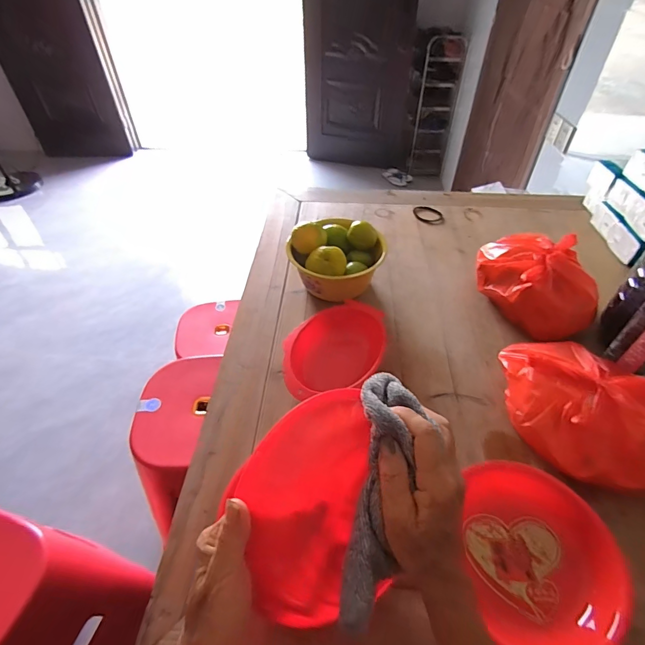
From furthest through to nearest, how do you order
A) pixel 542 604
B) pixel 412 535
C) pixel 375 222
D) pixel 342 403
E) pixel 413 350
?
1. pixel 375 222
2. pixel 413 350
3. pixel 542 604
4. pixel 342 403
5. pixel 412 535

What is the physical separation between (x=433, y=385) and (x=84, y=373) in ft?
4.33

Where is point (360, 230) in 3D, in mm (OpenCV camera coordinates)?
(73, -175, 726)

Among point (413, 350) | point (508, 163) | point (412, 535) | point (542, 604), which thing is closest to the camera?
point (412, 535)

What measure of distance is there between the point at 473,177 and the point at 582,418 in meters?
1.92

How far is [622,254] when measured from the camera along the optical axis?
79.1 centimetres

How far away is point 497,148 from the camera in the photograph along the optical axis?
1.82 metres

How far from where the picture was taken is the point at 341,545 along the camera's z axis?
0.28m

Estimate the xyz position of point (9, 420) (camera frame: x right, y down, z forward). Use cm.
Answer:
(-120.0, 37.4, 145.8)

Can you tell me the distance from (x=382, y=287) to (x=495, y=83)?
1740 mm

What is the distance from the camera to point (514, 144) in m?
1.66

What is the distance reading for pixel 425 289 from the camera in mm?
745

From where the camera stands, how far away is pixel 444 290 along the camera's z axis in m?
0.74

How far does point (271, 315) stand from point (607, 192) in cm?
79.8

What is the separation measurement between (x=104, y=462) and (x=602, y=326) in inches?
55.61

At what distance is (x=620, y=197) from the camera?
32.01 inches

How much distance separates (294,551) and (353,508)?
5.2 cm

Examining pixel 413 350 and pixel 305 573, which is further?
pixel 413 350

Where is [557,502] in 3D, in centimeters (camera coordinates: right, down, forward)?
(28.0, 21.5, 45.3)

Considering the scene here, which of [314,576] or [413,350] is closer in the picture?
[314,576]

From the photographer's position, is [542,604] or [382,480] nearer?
[382,480]

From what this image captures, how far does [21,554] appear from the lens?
668 mm

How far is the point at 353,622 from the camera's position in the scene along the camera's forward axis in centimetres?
26.0
